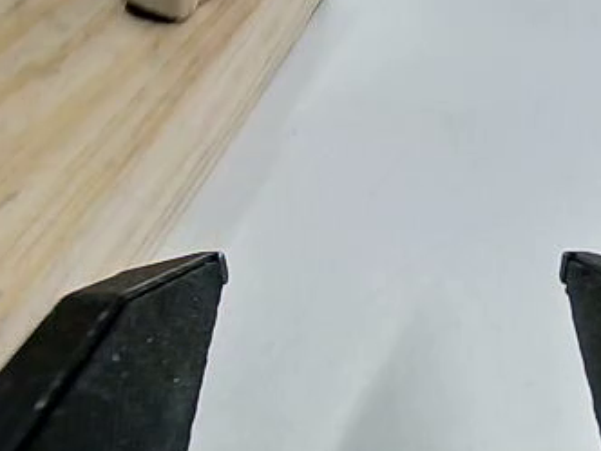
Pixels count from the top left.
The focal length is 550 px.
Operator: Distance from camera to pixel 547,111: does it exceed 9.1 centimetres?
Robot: yes
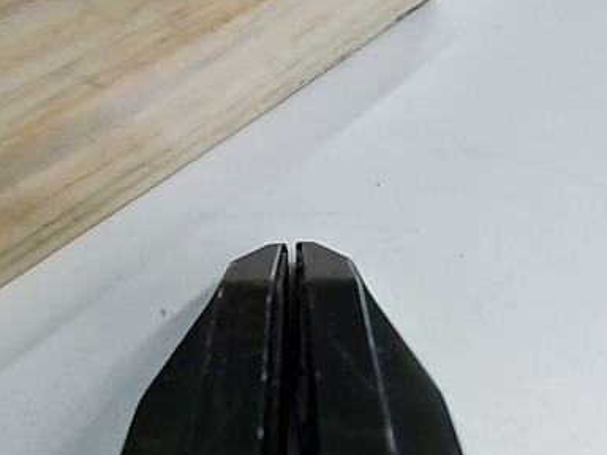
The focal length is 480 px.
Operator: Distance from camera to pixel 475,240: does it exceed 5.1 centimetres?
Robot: yes
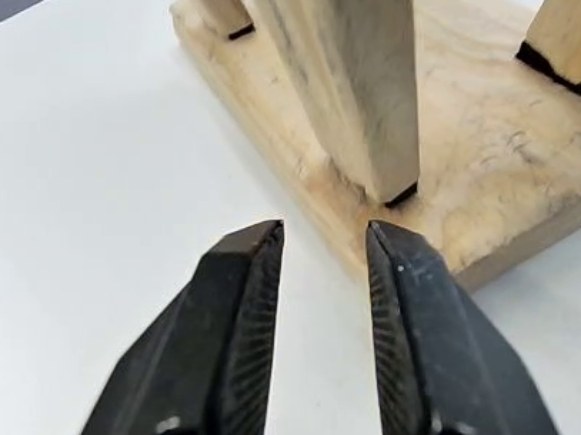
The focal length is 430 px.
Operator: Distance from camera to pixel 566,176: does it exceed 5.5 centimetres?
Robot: yes
